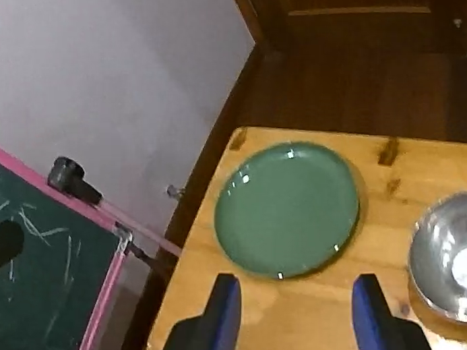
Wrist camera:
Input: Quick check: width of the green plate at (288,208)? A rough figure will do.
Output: About 174 mm, judging by the image.
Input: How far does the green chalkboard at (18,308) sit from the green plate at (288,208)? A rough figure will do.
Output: 489 mm or so.
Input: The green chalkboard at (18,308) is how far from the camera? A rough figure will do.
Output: It's roughly 547 mm from the lens.
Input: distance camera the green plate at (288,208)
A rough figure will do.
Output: The green plate at (288,208) sits about 490 mm away.
